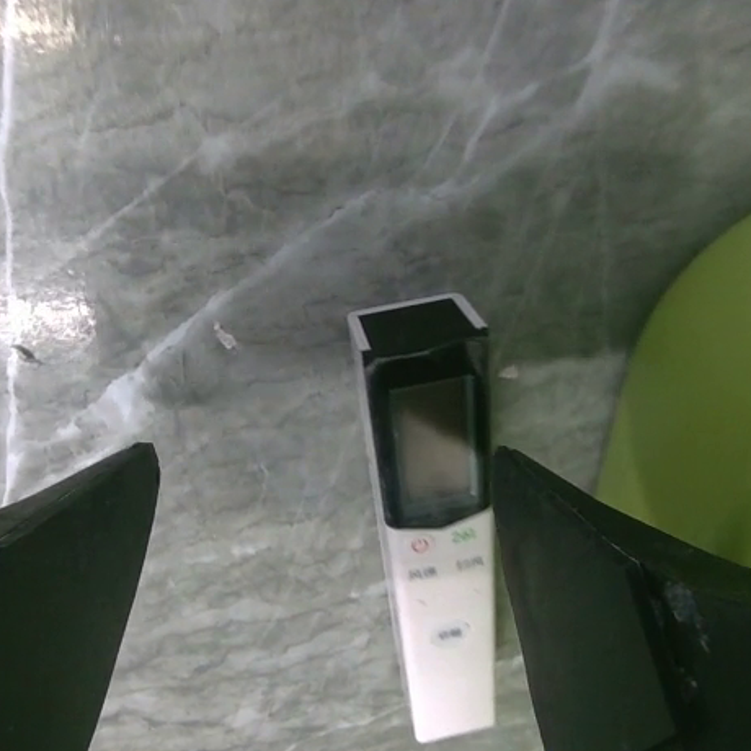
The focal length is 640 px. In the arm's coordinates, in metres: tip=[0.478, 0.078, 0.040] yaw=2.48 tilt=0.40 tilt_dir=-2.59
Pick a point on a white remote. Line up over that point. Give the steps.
White remote: at (438, 549)
Where the gripper would land: (310, 405)
Offset right in the picture ≈ 0.030 m
Offset up in the picture ≈ -0.032 m
Picture right, in the arm's axes = (cos(yaw), sin(yaw)) = (cos(2.48), sin(2.48)) = (-0.789, 0.614)
Picture up, in the arm's axes = (-sin(yaw), cos(yaw)) = (-0.614, -0.789)
Move = offset right · picture right + offset up · picture up = 0.030 · (-0.789, 0.614) + (-0.032) · (-0.614, -0.789) = (-0.004, 0.044) m
New position = tip + move = (0.478, 0.078) + (-0.004, 0.044) = (0.474, 0.122) m
Length of the move = √((-0.004)² + 0.044²) = 0.044 m
Lined up before moving (within 0.02 m)? 0.044 ≥ 0.02, so no
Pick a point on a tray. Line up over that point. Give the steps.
Tray: at (724, 369)
Where the gripper would land: (310, 405)
Offset right in the picture ≈ 0.079 m
Offset up in the picture ≈ 0.029 m
Picture right, in the arm's axes = (cos(yaw), sin(yaw)) = (cos(2.48), sin(2.48)) = (-0.789, 0.614)
Picture up, in the arm's axes = (-sin(yaw), cos(yaw)) = (-0.614, -0.789)
Move = offset right · picture right + offset up · picture up = 0.079 · (-0.789, 0.614) + 0.029 · (-0.614, -0.789) = (-0.080, 0.026) m
New position = tip + move = (0.478, 0.078) + (-0.080, 0.026) = (0.398, 0.104) m
Length of the move = √((-0.080)² + 0.026²) = 0.084 m
Lined up before moving (within 0.02 m)? 0.084 ≥ 0.02, so no
